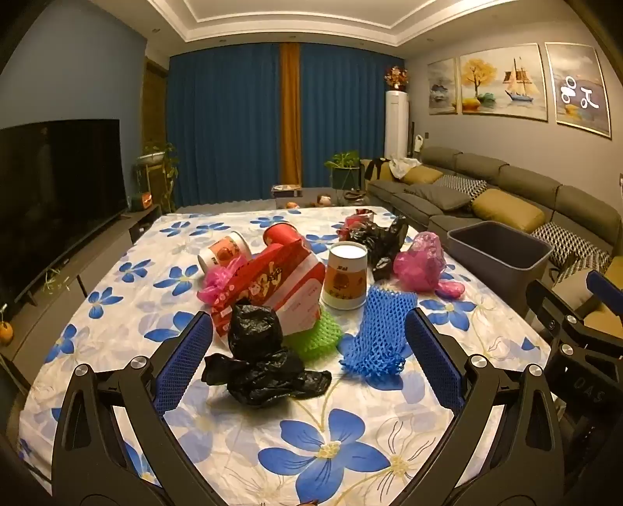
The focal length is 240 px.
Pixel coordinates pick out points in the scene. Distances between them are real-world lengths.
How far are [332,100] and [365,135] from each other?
72.9 cm

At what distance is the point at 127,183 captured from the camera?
171.2 cm

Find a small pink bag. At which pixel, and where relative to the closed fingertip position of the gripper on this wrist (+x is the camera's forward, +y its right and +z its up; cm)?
(218, 284), offset (17.9, -12.6, -1.5)

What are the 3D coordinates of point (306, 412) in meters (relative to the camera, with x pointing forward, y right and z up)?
(0.189, -0.003, -0.158)

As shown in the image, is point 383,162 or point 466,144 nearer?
point 466,144

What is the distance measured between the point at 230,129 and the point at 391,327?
3328 millimetres

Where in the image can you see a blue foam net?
(379, 334)

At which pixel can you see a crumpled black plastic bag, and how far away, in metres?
(261, 362), 0.199 metres

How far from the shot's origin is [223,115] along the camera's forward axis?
2.750 meters

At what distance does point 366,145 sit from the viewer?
129.73 inches

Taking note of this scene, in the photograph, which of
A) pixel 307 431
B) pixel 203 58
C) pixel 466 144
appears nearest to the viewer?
pixel 307 431

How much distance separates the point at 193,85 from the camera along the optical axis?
2.454 metres

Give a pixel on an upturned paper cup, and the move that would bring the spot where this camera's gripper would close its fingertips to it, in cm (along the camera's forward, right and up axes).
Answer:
[344, 278], offset (19.0, 4.9, -0.6)

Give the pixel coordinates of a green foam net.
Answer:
(319, 336)

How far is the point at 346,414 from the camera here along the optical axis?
18.5cm

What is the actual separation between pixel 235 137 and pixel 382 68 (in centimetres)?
249.1

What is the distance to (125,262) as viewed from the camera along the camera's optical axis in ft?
1.455

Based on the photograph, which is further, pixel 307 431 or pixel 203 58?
pixel 203 58

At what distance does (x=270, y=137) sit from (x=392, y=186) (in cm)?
178.8

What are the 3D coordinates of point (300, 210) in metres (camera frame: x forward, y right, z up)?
(0.756, -0.027, 0.120)

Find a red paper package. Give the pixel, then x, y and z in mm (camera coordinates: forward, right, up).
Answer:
(272, 288), at (265, -41, -45)

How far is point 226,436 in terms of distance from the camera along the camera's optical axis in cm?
15.6

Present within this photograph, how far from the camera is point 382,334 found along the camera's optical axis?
272 millimetres
